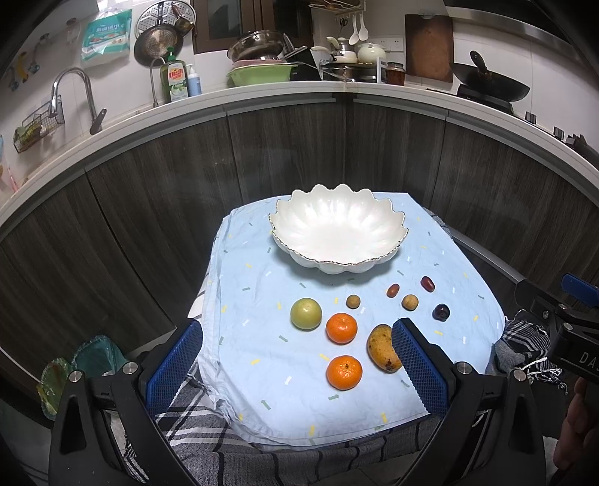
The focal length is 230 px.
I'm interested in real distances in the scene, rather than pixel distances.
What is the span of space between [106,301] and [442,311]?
0.87 metres

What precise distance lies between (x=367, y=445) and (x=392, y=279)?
0.963 ft

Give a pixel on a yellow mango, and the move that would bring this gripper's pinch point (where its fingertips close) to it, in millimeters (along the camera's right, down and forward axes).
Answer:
(383, 353), offset (115, 98, 139)

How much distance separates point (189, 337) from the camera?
0.302 feet

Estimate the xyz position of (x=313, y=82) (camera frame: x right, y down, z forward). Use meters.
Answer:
(0.052, -0.529, 0.565)

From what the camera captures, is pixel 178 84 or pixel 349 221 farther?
pixel 178 84

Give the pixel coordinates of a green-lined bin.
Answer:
(56,387)

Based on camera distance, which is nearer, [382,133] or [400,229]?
[400,229]

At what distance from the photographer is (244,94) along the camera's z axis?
1.576 feet

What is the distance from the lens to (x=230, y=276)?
433 millimetres

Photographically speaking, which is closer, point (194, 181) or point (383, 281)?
point (383, 281)

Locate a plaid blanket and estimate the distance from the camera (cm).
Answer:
(210,429), 19.3 cm

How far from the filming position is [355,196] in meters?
0.55

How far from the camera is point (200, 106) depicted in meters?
0.44

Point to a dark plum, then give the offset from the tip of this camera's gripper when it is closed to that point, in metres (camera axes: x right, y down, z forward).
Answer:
(440,312), offset (0.238, 0.062, 0.189)

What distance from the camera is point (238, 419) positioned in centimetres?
21.7

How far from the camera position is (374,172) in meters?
0.76

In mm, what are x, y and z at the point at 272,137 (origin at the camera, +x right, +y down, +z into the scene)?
(-74, -349, 625)

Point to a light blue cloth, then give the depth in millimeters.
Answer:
[261, 374], 289 millimeters

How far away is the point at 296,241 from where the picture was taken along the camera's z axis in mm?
495

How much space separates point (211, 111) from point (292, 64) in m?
0.55

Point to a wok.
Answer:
[490,82]

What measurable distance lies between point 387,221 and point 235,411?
18.34 inches
